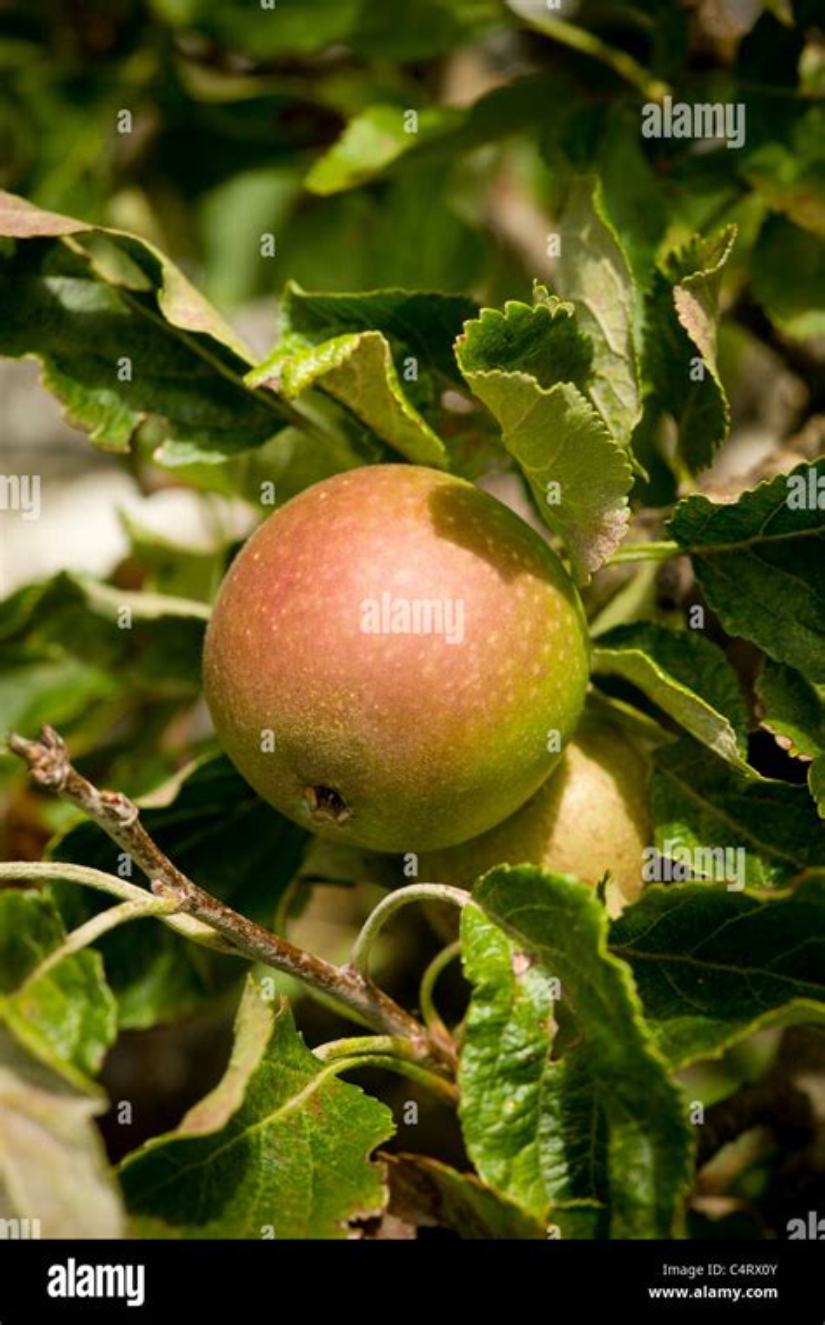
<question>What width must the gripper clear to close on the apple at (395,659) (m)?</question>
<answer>0.069 m</answer>
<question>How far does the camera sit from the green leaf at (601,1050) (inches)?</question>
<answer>14.6 in</answer>
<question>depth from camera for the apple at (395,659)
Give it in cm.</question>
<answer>38.7 cm</answer>
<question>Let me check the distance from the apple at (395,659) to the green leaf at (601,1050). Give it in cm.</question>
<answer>7.6 cm</answer>
